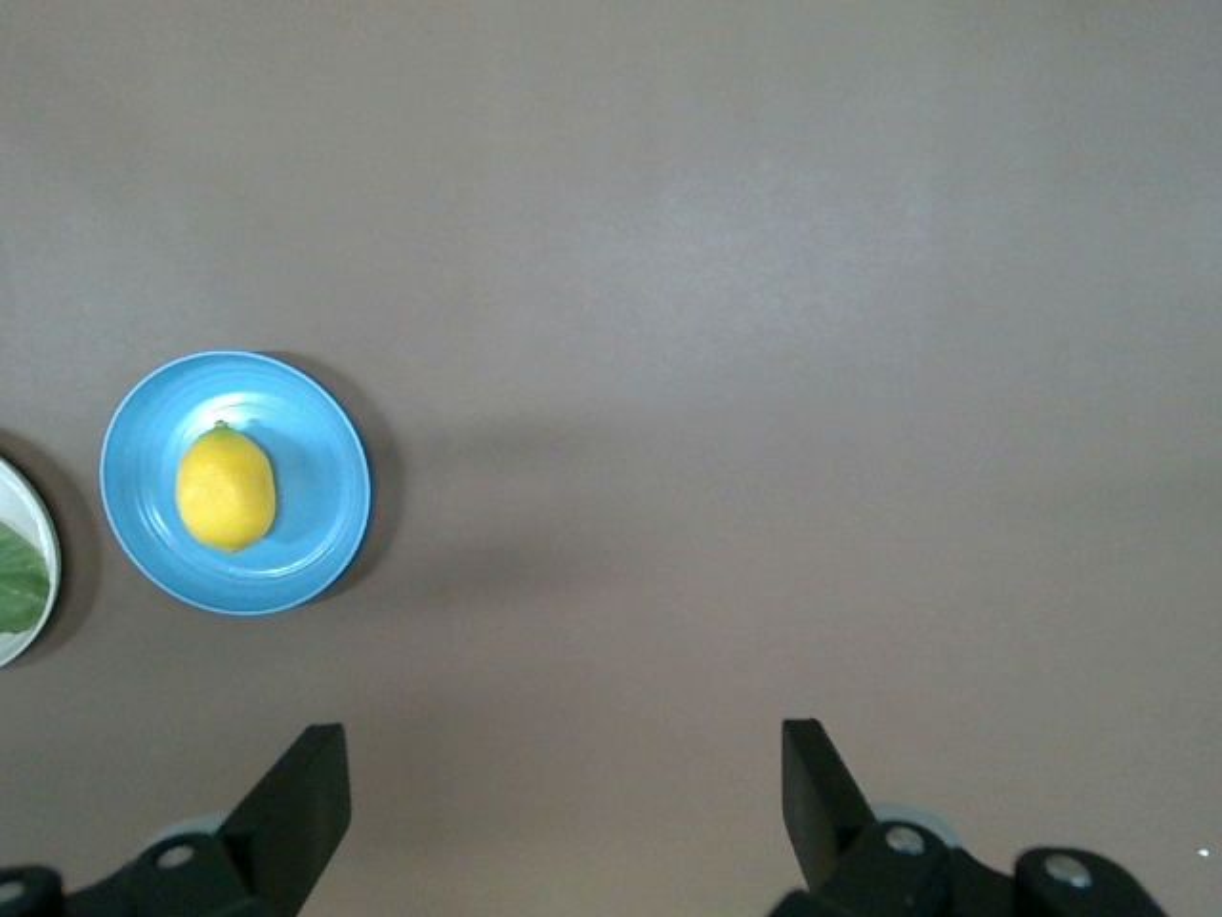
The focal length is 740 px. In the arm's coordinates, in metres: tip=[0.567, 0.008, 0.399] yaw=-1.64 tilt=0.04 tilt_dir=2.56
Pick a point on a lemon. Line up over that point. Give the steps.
Lemon: at (228, 490)
Spot straight below the gripper: (605, 461)
Gap right in the picture ≈ -0.258 m
Gap up in the picture ≈ -0.009 m
Picture right, in the arm's axes = (cos(yaw), sin(yaw)) = (cos(-1.64), sin(-1.64)) = (-0.069, -0.998)
Picture up, in the arm's axes = (-sin(yaw), cos(yaw)) = (0.998, -0.069)
Move = gap right * picture right + gap up * picture up = -0.258 * (-0.069, -0.998) + (-0.009) * (0.998, -0.069) = (0.009, 0.258) m
Target = tip + move = (0.567, 0.008) + (0.009, 0.258) = (0.576, 0.266) m
Distance to move = sqrt(0.009^2 + 0.258^2) = 0.258 m
Lined up to begin with (within 0.02 m)? 0.258 >= 0.02, so no
